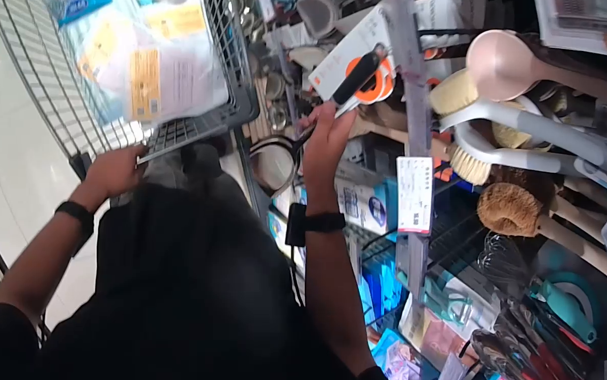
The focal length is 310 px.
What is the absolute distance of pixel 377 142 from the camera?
2.839 feet

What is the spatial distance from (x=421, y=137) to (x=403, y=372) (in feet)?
1.998

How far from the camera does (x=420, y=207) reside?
0.351 m

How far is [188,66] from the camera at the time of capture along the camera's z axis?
2.123 ft

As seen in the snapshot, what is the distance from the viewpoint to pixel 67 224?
1.120 ft

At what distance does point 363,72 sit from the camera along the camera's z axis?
0.374 metres

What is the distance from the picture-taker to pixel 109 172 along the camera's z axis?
1.410 ft

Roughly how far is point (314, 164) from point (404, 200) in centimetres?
14.4

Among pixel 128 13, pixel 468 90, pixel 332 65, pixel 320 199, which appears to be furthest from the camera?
pixel 128 13

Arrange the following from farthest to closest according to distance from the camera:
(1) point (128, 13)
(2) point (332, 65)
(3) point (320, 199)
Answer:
(1) point (128, 13), (3) point (320, 199), (2) point (332, 65)

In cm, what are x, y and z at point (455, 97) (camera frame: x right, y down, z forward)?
(15.2, -8.6, 27.1)

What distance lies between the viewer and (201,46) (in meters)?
0.657

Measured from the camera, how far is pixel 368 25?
0.351m

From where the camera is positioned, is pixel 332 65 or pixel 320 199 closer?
pixel 332 65

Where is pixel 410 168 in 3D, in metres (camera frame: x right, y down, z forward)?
(0.119, -0.023, 0.332)

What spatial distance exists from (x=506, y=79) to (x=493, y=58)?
29mm

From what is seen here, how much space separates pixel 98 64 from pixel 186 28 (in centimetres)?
22.9

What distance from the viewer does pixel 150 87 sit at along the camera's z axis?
624mm

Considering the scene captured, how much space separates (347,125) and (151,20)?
53.8 cm

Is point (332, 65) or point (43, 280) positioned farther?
point (332, 65)

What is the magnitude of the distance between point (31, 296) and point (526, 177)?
623mm

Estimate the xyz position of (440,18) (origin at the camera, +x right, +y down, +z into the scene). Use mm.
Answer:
(197, -224, 349)
